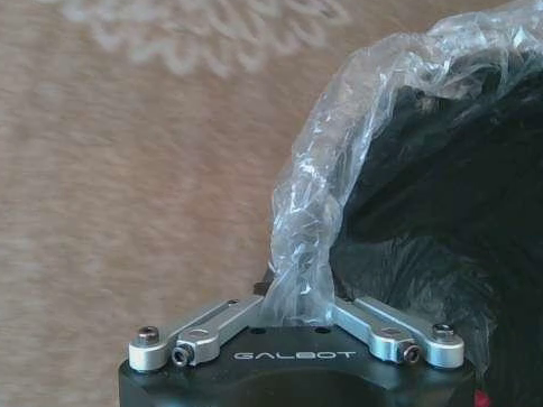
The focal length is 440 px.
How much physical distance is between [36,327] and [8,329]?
2.3 centimetres

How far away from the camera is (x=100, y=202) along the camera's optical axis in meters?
0.44

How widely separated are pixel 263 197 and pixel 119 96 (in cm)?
19.4

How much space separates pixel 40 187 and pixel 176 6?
0.28 metres

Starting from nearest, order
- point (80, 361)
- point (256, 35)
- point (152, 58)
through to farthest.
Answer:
point (80, 361)
point (152, 58)
point (256, 35)

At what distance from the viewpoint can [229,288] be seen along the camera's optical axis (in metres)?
0.44

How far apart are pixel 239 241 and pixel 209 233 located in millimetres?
32

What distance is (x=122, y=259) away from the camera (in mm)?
429

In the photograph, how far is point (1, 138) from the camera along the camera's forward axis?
437mm

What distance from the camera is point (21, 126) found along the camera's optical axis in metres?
0.45

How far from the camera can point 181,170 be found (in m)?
0.47

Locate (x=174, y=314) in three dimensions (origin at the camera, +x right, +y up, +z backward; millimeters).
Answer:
(-93, -106, -425)

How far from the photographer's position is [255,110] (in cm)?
51.3

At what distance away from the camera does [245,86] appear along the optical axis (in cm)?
52.0

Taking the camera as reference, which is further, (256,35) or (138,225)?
(256,35)

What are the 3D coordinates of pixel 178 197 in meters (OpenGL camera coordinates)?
(-0.097, 0.006, -0.461)

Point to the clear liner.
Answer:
[346,170]
